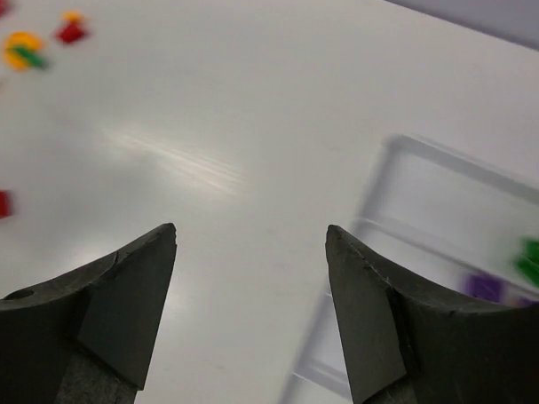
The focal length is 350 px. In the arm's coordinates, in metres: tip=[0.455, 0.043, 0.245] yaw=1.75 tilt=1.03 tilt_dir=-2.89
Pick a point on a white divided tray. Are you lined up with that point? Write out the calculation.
White divided tray: pixel (448, 217)
Going straight down, the gripper lands at: (283, 239)
Error right in the image ≈ 0.171 m
Error up in the image ≈ 0.022 m
Image right, in the arm's axes = (cos(yaw), sin(yaw)) = (cos(1.75), sin(1.75)) = (-0.178, 0.984)
Image up, in the arm's axes = (-sin(yaw), cos(yaw)) = (-0.984, -0.178)
Move = error right * image right + error up * image up = 0.171 * (-0.178, 0.984) + 0.022 * (-0.984, -0.178) = (-0.052, 0.164) m
Target = tip + move = (0.455, 0.043) + (-0.052, 0.164) = (0.403, 0.207) m
Length of the move = sqrt((-0.052)^2 + 0.164^2) = 0.172 m
Lined up (within 0.02 m)? 0.172 >= 0.02, so no
